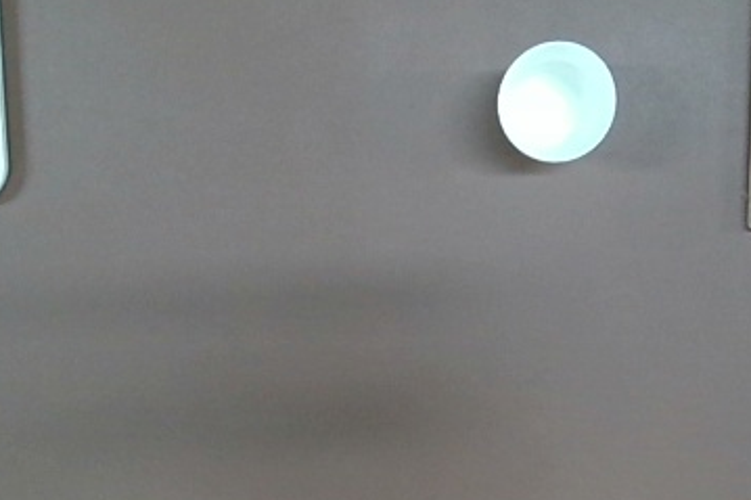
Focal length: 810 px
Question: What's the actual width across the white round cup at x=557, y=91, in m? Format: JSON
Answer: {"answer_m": 0.078}

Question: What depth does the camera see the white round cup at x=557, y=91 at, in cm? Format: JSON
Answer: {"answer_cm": 55.9}

